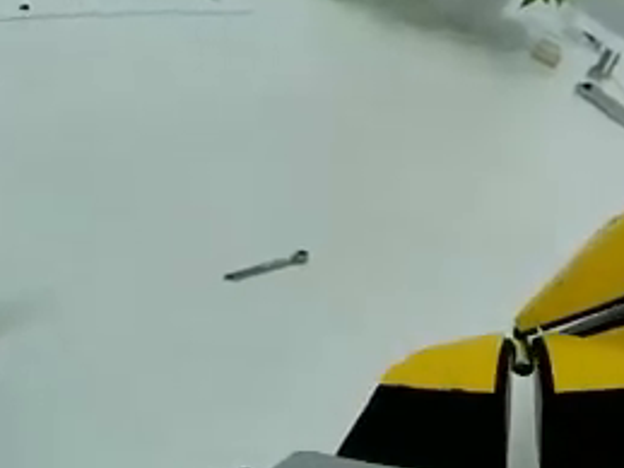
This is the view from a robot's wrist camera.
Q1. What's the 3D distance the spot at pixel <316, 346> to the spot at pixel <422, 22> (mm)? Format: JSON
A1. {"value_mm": 604}

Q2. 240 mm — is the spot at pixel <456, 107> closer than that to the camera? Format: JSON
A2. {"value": false}

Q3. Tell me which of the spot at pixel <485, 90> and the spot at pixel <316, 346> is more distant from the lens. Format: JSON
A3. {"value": "spot at pixel <485, 90>"}

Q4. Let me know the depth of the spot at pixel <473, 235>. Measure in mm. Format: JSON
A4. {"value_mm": 353}

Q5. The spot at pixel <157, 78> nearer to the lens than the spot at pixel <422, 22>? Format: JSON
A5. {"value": true}

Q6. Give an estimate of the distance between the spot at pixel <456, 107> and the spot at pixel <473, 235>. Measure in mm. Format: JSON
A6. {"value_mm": 212}

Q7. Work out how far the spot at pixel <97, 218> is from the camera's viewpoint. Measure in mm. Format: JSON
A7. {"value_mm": 261}

